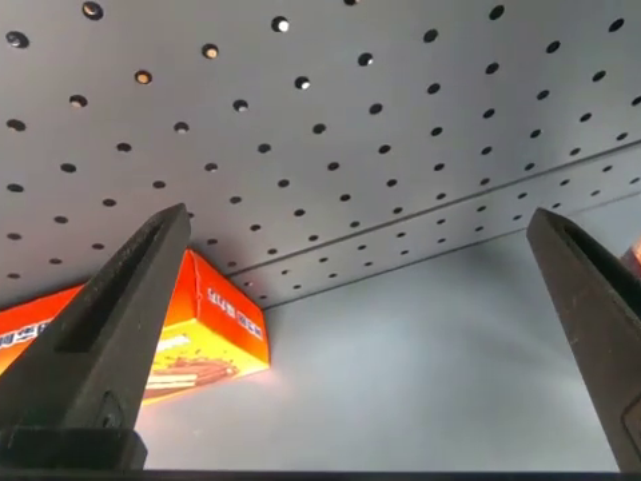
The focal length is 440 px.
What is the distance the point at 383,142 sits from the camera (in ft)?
0.65

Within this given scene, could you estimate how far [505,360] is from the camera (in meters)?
0.26

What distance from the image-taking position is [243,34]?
0.472ft

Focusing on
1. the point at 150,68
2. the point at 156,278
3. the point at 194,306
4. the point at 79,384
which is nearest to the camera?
the point at 79,384

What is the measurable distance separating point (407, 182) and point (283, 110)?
0.08 meters

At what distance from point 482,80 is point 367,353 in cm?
17.1

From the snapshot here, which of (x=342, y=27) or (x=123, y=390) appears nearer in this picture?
(x=123, y=390)

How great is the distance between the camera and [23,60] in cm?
13.7

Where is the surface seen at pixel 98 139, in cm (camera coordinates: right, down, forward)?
(-8.4, -3.8, 16.7)

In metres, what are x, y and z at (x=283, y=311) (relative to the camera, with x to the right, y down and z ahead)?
(-0.025, 0.050, 0.307)

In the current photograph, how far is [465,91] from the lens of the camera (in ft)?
0.60

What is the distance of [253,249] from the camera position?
0.25m

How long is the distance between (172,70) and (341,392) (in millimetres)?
201

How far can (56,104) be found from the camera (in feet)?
0.50

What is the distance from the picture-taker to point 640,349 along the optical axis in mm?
79

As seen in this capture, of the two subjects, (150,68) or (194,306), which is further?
(194,306)

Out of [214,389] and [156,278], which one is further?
[214,389]

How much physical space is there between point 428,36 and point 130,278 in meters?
0.13

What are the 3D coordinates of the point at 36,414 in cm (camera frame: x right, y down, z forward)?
(-4.3, 2.7, 6.7)

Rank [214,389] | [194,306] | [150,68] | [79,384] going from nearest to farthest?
1. [79,384]
2. [150,68]
3. [194,306]
4. [214,389]

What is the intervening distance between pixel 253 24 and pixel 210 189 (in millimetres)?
79

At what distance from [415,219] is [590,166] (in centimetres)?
10.0

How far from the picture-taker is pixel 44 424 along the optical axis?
6.6 centimetres
